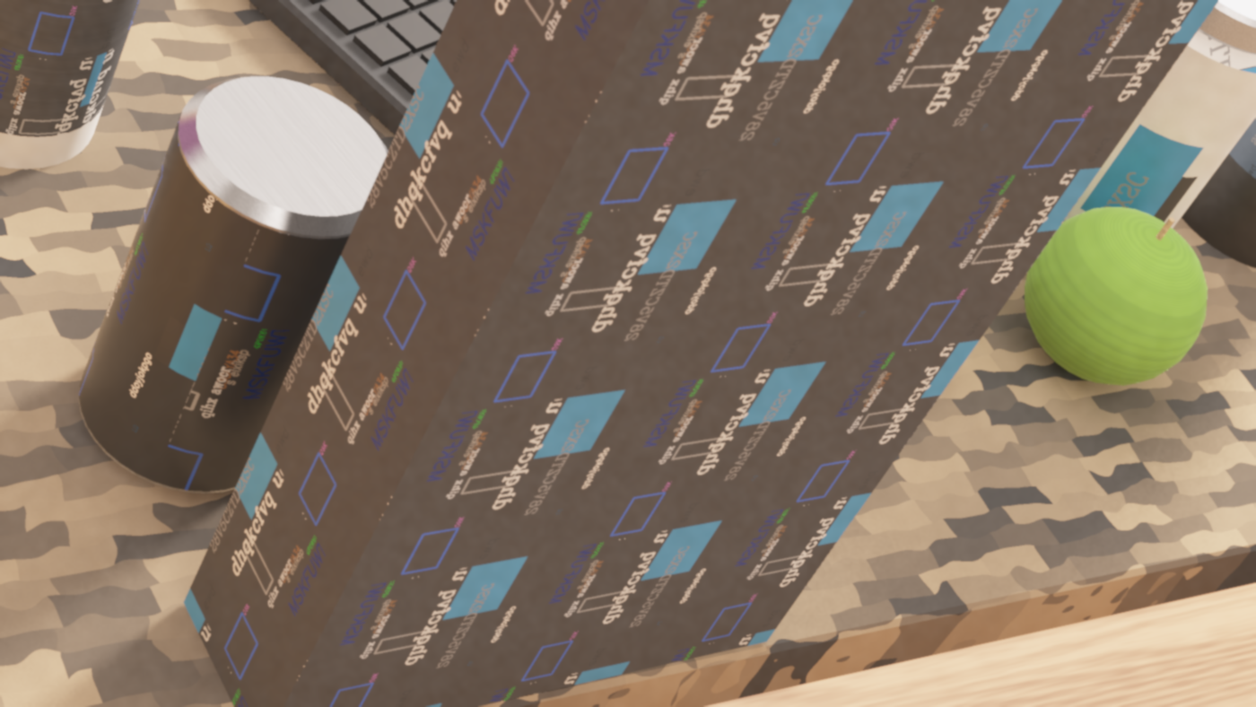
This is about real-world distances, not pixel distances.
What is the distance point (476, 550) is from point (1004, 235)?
6.73 inches

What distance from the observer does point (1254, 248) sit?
3.675 feet

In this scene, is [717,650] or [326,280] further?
[717,650]

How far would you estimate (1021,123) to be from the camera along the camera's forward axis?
2.169 ft

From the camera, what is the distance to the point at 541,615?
2.443ft

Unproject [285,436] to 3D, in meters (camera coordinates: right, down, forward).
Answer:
(-0.094, 0.023, 0.692)

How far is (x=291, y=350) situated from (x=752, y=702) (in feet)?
4.628

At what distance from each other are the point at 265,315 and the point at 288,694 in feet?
0.359

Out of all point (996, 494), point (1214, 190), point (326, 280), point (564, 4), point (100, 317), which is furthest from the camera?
point (1214, 190)

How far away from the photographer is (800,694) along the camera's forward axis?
2139mm

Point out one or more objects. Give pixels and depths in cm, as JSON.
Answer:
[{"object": "can", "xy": [225, 278], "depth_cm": 71.9}]

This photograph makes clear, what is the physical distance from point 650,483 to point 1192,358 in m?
0.416

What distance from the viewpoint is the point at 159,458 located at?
0.769m

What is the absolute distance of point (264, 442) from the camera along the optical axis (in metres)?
0.703

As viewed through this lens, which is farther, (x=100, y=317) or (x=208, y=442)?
(x=100, y=317)

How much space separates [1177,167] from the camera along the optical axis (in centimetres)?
101.4

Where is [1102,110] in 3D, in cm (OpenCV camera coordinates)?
(12.7, -6.5, 67.7)

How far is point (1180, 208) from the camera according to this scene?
3.412 ft
